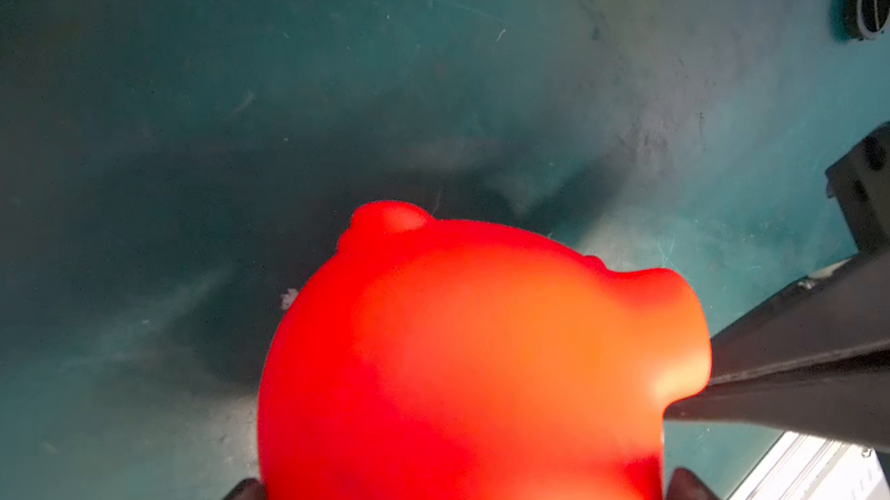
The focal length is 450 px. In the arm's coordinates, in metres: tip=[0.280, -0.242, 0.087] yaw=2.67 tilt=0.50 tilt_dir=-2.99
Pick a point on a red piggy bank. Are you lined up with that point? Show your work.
Red piggy bank: at (477, 372)
Spot straight below the gripper: (464, 463)
Offset right in the picture ≈ 0.002 m
Offset up in the picture ≈ 0.021 m
Picture right, in the arm's axes = (cos(yaw), sin(yaw)) = (cos(2.67), sin(2.67)) = (-0.891, 0.454)
Picture up, in the arm's axes = (-sin(yaw), cos(yaw)) = (-0.454, -0.891)
Move = offset right × picture right + offset up × picture up = 0.002 × (-0.891, 0.454) + 0.021 × (-0.454, -0.891) = (-0.011, -0.018) m
Target = tip + move = (0.280, -0.242) + (-0.011, -0.018) = (0.269, -0.260) m
Distance to move = √((-0.011)² + (-0.018)²) = 0.021 m
Lined up (within 0.02 m)? 0.021 ≥ 0.02, so no
